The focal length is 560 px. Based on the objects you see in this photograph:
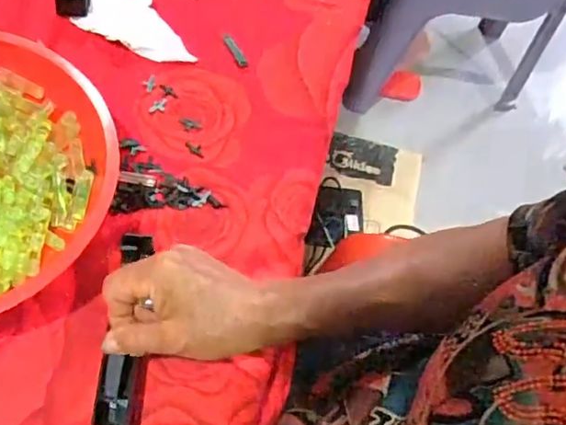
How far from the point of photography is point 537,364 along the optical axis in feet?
0.825

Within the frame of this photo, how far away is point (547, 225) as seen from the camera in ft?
1.255

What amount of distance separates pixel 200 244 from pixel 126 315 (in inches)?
4.44

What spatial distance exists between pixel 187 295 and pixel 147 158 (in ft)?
0.614

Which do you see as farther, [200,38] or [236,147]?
[200,38]

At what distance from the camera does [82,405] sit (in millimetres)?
364

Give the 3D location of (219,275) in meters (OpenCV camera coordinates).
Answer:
(-0.041, 0.039, 0.349)

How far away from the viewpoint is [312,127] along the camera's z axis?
54.6 cm

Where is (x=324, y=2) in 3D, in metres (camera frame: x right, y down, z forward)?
(0.040, -0.229, 0.652)

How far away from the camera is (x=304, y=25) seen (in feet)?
2.069

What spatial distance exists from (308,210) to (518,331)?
247mm

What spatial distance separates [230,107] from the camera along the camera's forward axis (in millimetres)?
532

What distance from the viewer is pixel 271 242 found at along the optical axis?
1.546ft

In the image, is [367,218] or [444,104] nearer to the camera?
[367,218]

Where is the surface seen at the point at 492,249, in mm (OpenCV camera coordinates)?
(135, 26, 407)

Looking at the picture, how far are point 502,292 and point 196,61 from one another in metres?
0.367

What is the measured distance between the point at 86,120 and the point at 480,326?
0.304 meters

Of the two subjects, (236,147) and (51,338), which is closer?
(51,338)

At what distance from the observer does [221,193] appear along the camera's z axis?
1.569ft

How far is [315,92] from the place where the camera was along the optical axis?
0.578 metres

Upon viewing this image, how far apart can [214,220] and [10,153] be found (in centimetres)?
17.2

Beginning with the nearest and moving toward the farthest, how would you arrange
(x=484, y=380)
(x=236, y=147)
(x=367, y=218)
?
(x=484, y=380) < (x=236, y=147) < (x=367, y=218)

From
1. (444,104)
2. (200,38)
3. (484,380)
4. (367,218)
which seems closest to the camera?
(484,380)
